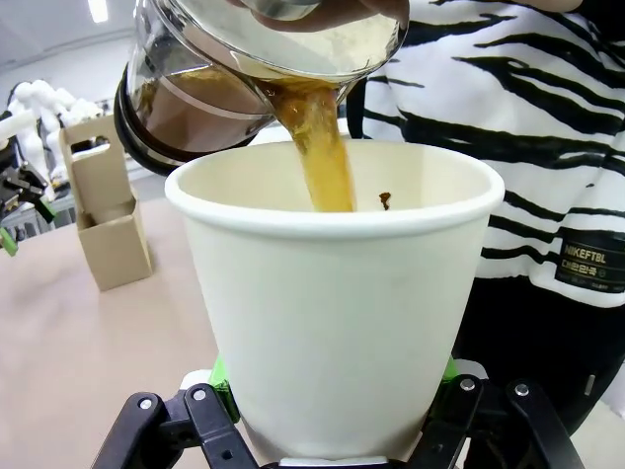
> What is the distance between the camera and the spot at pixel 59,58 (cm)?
432.5 centimetres
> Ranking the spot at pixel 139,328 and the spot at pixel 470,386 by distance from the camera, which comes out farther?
the spot at pixel 139,328
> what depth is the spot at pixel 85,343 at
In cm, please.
32.4 centimetres
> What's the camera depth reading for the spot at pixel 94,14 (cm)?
349.0 centimetres
